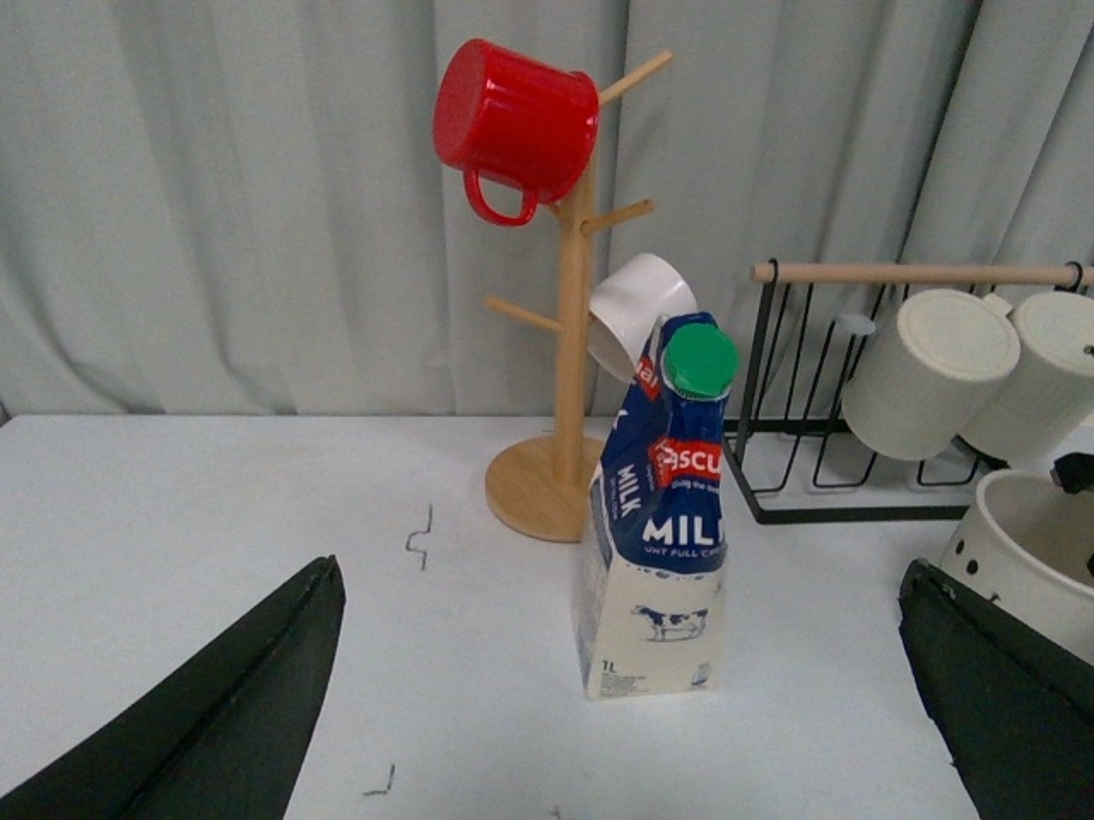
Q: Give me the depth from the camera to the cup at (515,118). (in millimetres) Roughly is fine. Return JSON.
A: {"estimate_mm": 342}
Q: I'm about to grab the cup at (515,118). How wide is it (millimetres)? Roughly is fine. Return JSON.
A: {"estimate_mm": 88}
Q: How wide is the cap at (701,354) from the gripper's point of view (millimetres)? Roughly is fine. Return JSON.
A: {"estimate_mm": 30}
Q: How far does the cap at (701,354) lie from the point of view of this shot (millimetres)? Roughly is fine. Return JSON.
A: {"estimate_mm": 281}
